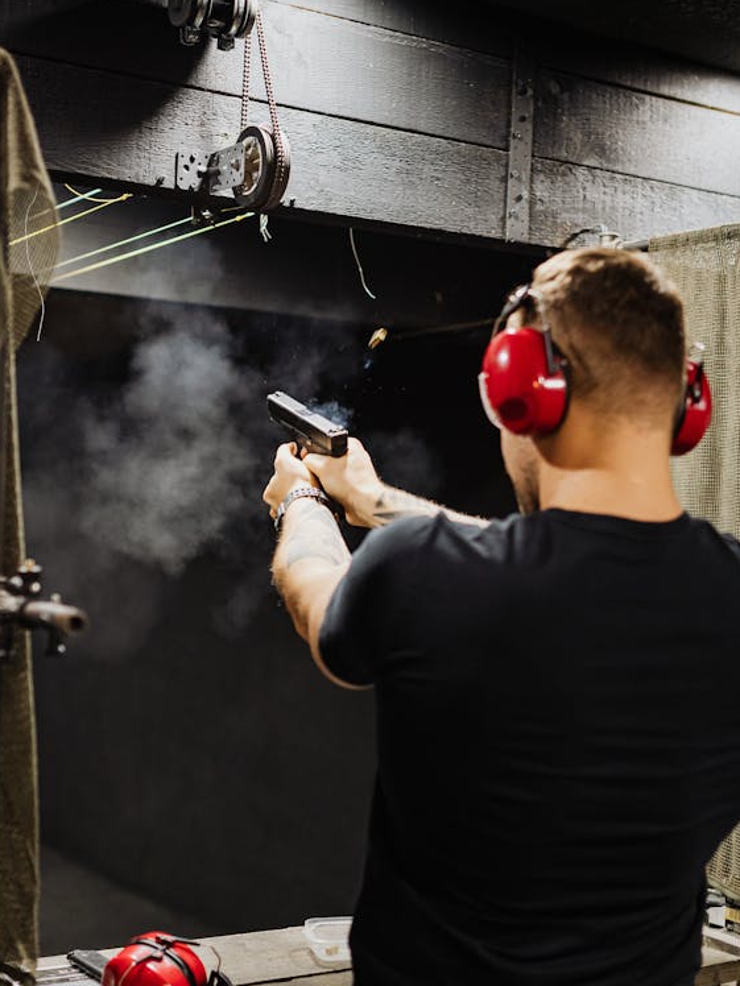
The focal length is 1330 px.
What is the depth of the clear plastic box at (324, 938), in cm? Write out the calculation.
Edge pixels: (327, 917), (327, 966)
Real size ≈ 10.6 cm
Apparent size = 966 − 917 = 49 px
Depth = focal length × real size ÷ apparent size = 1330 × 10.6 ÷ 49 = 287.7 cm
